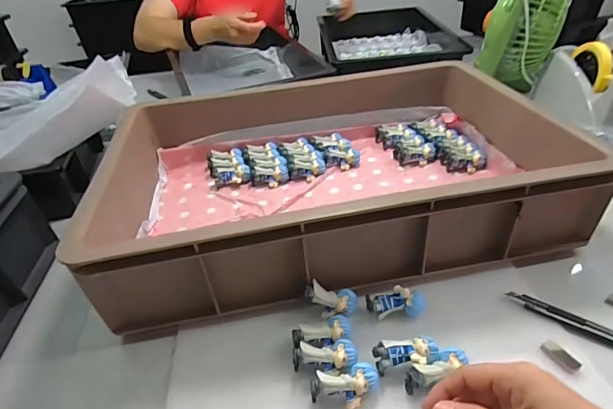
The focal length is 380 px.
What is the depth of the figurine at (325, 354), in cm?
36.8
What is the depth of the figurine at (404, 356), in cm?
36.4
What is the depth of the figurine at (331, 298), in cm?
41.2
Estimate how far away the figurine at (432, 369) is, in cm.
35.2
